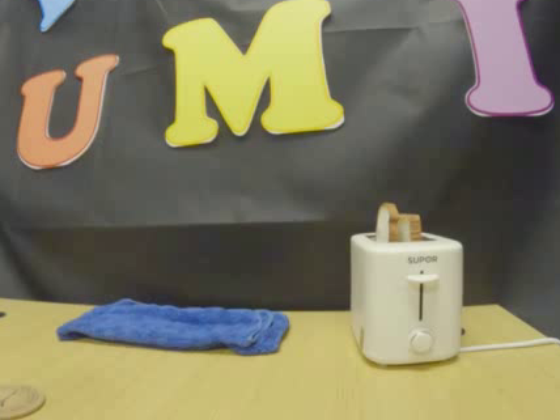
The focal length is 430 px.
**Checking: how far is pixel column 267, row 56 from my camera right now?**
76.0 cm

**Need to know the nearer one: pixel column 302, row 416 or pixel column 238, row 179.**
Pixel column 302, row 416

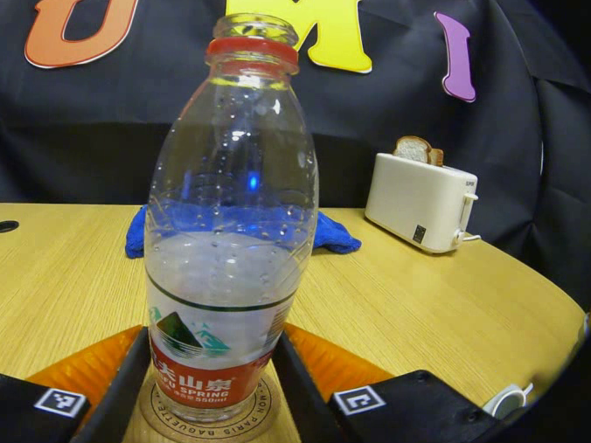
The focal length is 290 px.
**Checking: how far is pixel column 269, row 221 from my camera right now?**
8.3 cm

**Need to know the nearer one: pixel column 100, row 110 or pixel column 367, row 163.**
Pixel column 100, row 110

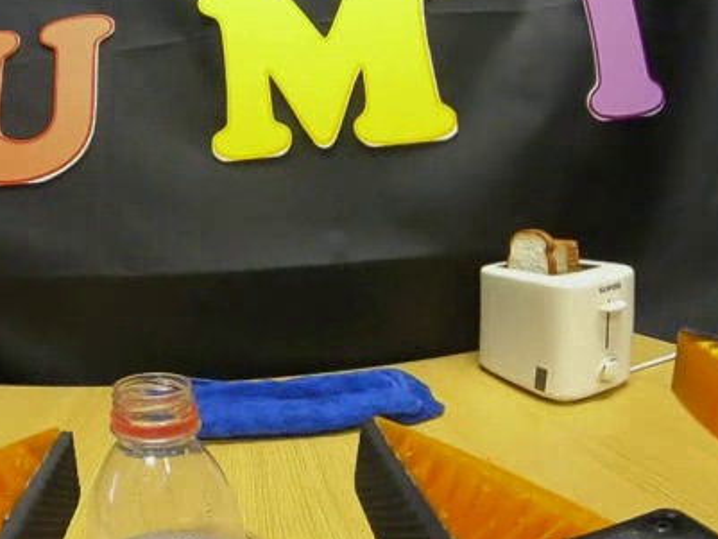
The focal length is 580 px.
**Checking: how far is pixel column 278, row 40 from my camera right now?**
72.8 cm

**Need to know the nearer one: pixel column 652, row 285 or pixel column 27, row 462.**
Pixel column 27, row 462

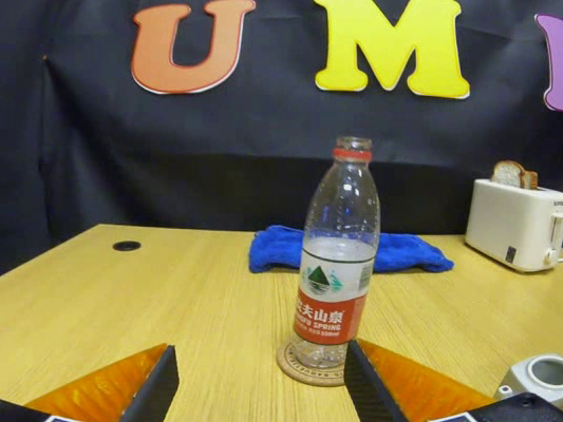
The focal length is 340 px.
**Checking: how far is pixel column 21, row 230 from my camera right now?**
63.4 cm

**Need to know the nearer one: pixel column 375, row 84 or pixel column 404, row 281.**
Pixel column 404, row 281

